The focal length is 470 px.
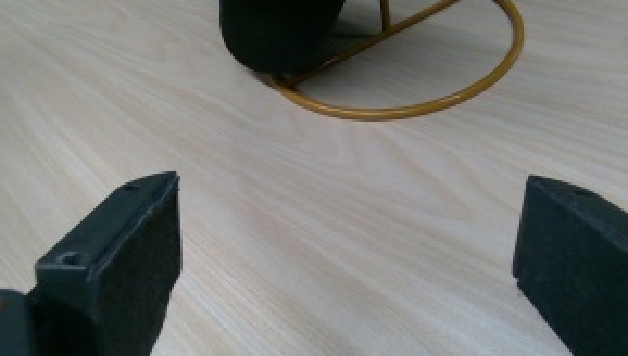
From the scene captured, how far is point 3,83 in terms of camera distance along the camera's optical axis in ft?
1.15

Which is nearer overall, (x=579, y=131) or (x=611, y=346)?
(x=611, y=346)

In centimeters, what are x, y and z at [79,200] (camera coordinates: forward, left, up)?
(24.9, 12.6, -1.2)

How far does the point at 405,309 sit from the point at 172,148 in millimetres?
156

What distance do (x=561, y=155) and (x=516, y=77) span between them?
5.9 cm

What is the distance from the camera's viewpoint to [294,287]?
0.19 metres

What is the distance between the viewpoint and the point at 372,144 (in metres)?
0.24

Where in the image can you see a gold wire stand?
[407, 44]

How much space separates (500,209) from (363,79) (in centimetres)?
11.3

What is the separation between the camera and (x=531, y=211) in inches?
3.84

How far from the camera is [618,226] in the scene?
0.257 ft

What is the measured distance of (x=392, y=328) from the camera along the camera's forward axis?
175 mm

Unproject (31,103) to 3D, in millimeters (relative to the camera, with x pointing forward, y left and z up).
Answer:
(323, 198, 53)

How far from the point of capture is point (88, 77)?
13.12 inches

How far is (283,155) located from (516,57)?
13.9cm

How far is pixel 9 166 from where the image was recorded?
28.1 centimetres

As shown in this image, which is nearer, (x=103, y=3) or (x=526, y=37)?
(x=526, y=37)
